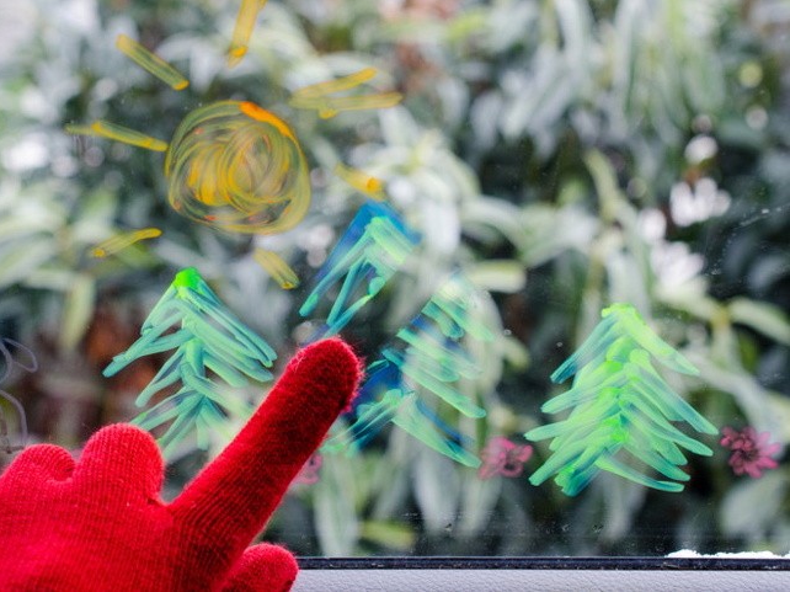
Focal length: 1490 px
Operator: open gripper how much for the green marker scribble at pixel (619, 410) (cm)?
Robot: 4.5 cm.
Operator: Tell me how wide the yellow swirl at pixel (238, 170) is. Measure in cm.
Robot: 3.5 cm.
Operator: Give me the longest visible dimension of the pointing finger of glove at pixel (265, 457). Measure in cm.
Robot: 5.7 cm.
